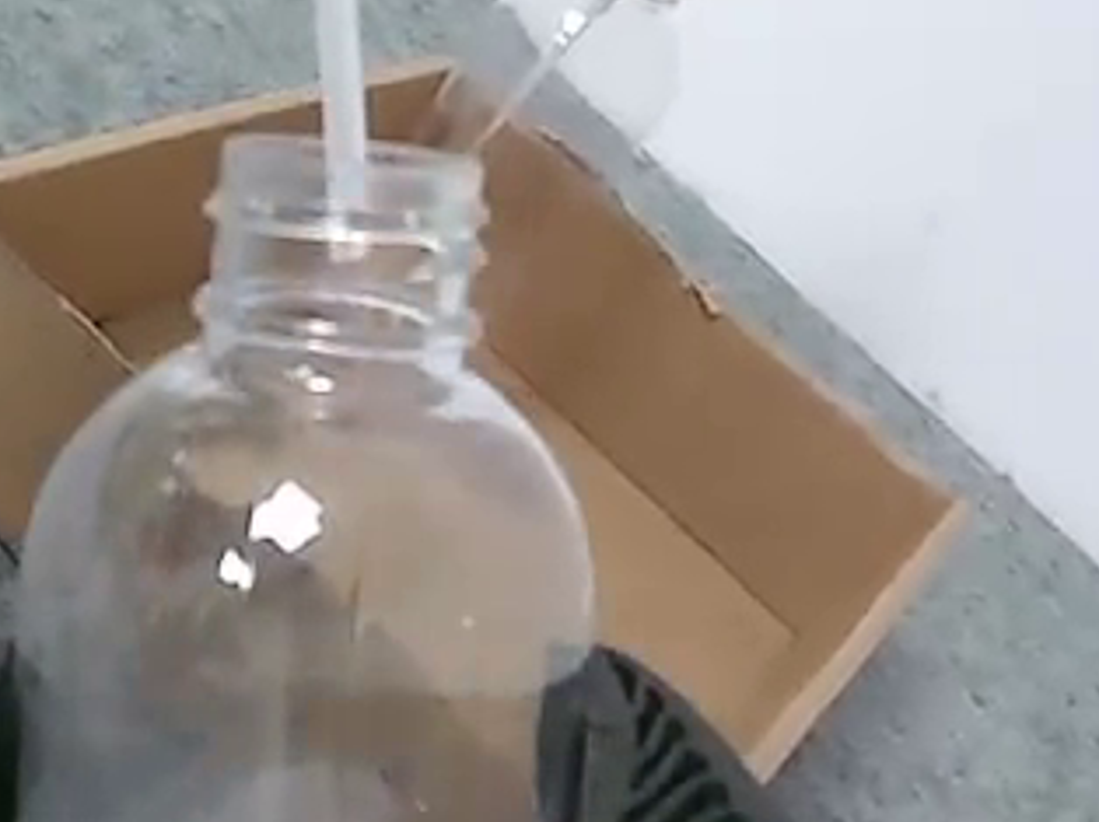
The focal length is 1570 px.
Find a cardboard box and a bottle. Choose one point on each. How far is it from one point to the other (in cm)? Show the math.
Cardboard box: at (764, 529), depth ≈ 36.3 cm
Bottle: at (313, 589), depth ≈ 11.4 cm
Difference across the image ≈ 10.1 cm
Depth difference = 36.3 - 11.4 = 24.9 cm
Total distance = sqrt(difference across the image^2 + depth difference^2) = sqrt(10.1^2 + 24.9^2) = 26.9 cm
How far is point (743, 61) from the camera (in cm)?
49.6
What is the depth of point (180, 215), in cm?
32.6
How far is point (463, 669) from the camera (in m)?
0.117
